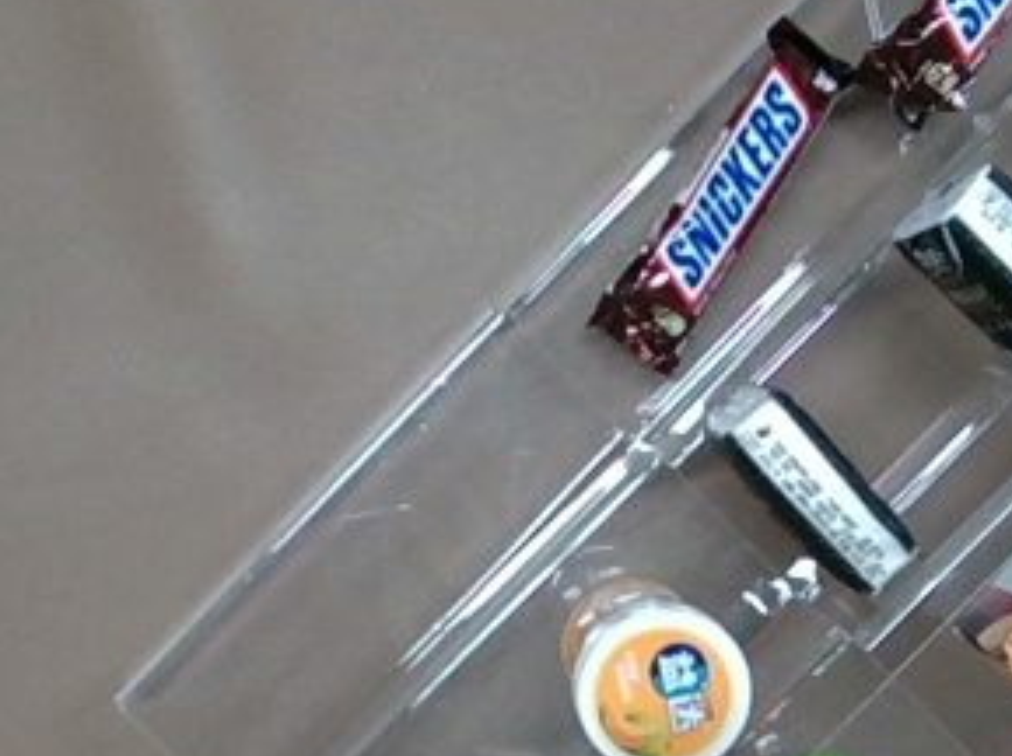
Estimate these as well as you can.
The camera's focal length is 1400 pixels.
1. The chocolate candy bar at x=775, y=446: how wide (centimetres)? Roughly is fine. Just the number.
3
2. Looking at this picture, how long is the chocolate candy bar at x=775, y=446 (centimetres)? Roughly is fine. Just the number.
8
